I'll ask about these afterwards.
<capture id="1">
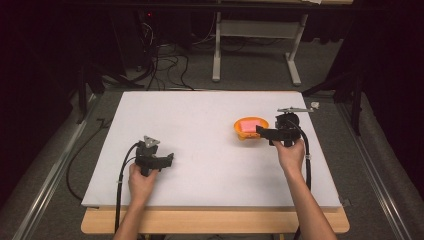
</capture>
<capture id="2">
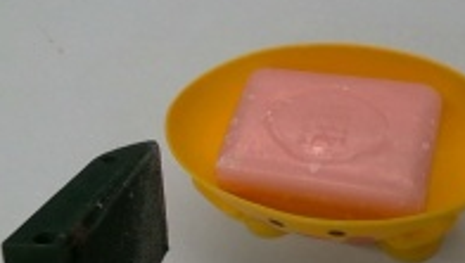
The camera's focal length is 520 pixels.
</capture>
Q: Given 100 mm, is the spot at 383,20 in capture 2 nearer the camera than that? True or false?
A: False.
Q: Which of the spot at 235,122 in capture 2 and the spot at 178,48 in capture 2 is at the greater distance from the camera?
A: The spot at 178,48 in capture 2.
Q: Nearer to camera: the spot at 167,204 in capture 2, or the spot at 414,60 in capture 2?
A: The spot at 414,60 in capture 2.
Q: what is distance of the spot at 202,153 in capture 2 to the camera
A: Approximately 207 mm.
